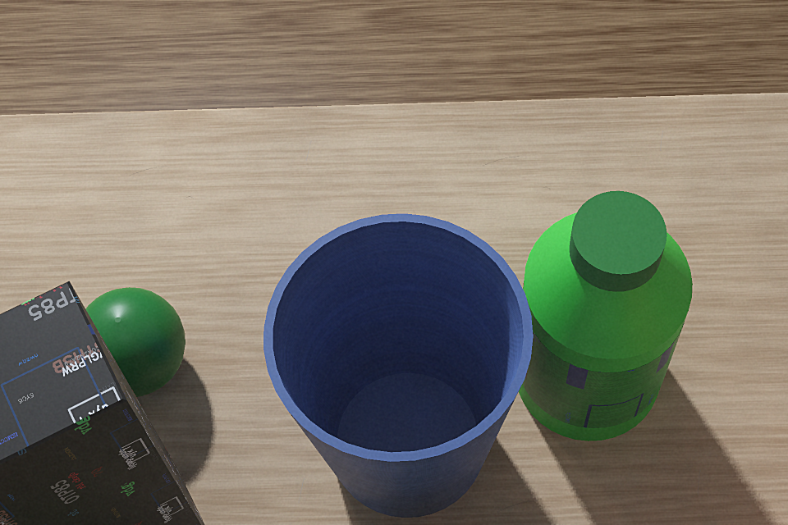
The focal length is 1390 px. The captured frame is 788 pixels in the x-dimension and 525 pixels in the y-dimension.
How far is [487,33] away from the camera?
1.509 metres

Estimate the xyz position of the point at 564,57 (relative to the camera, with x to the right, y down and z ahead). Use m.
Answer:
(0.182, -0.220, 1.491)

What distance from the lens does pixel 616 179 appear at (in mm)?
590

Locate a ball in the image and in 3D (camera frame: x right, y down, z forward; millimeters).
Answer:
(140, 335), at (-95, 28, 522)

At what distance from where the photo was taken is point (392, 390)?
547mm

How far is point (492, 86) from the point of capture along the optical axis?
1.478m

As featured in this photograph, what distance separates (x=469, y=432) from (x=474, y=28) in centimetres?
112.7

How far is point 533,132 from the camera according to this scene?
601 mm

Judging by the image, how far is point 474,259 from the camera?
46.5cm

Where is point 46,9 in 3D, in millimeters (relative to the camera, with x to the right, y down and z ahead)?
(-386, -281, 1546)

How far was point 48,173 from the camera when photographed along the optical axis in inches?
23.69

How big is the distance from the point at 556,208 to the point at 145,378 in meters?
0.185

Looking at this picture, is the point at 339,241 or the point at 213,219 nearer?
the point at 339,241

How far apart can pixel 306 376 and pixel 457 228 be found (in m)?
0.079

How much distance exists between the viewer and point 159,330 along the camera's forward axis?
0.526m

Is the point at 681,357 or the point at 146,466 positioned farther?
the point at 681,357

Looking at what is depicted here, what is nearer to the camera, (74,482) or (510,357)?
(74,482)

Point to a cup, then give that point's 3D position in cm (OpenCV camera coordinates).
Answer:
(400, 356), at (0.2, 3.6, 53.9)

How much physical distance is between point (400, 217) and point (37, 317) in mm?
132
